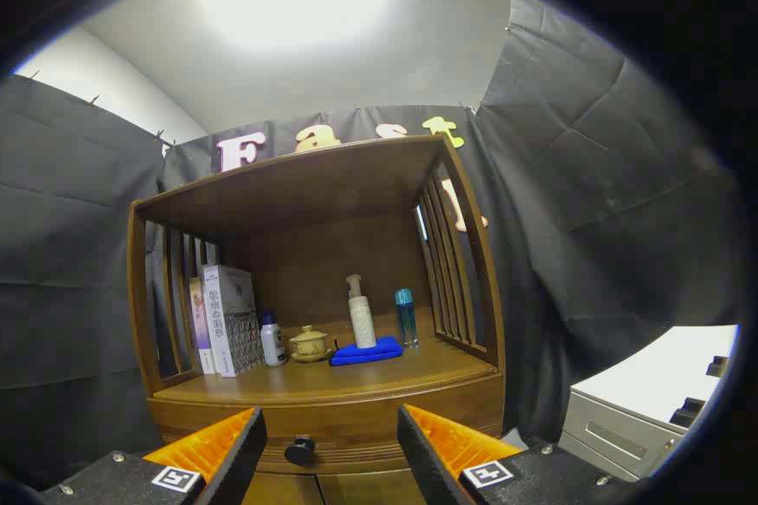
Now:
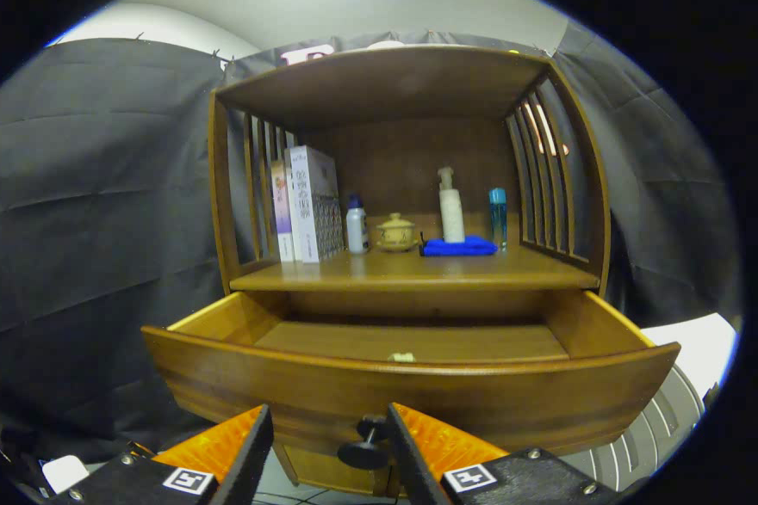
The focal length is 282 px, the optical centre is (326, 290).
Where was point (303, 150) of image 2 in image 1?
[215, 270]
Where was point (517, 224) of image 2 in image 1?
[429, 317]
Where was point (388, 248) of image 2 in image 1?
[302, 359]
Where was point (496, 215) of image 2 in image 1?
[404, 315]
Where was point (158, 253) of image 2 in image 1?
[96, 350]
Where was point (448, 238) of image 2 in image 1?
[359, 343]
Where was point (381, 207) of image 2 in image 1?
[296, 318]
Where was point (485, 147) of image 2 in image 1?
[394, 244]
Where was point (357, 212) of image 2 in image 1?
[270, 328]
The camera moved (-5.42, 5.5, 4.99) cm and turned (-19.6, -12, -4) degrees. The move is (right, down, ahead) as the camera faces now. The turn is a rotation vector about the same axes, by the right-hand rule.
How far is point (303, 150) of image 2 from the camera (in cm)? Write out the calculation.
Match in image 1: (215, 270)
Lens distortion: too large to triangulate
Depth ≈ 44.9 cm
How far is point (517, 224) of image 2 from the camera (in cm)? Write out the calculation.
Match in image 1: (429, 317)
Lens distortion: too large to triangulate
Depth ≈ 52.5 cm
